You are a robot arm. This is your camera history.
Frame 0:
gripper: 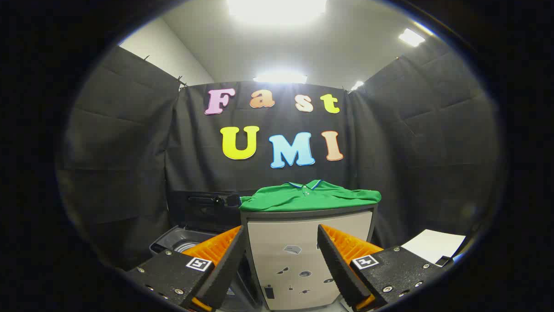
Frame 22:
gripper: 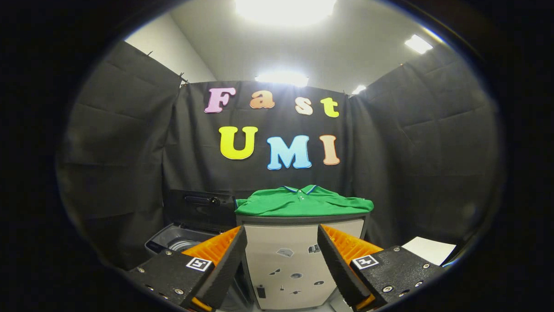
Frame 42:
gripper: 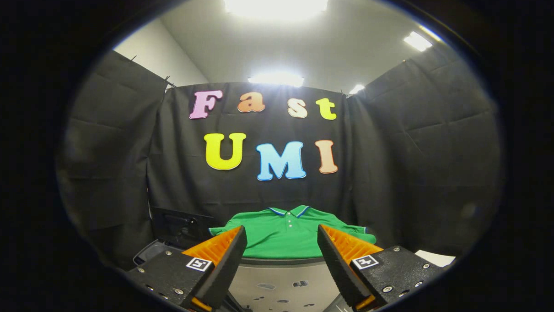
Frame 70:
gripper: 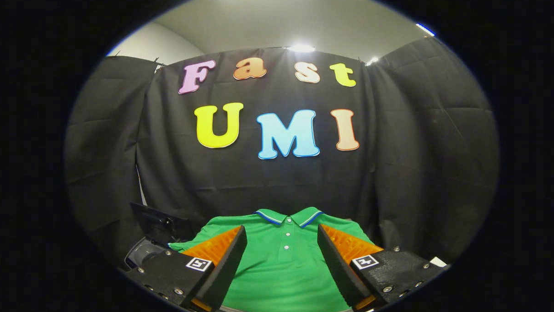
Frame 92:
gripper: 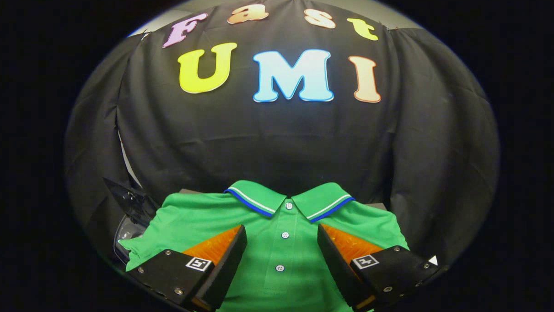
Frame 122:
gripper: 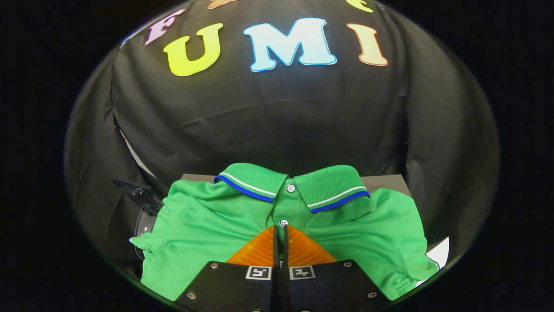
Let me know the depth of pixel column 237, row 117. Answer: It's roughly 66.6cm from the lens.
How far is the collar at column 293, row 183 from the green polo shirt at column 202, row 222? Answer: Roughly 13.4cm in a straight line.
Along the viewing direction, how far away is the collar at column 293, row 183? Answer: 17.2cm or so.
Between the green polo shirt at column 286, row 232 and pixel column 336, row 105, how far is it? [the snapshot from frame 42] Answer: approx 131.5cm
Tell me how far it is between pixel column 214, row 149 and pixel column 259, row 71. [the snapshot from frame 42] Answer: Just about 225.6cm.
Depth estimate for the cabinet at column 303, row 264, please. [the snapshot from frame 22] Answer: The camera is 32.5cm from the cabinet at column 303, row 264.
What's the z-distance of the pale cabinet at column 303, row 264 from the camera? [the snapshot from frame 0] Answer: About 31.3cm.
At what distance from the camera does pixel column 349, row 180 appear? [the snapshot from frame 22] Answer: That's 115.7cm.
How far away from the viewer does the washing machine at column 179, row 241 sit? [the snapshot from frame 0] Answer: It's about 50.9cm away.
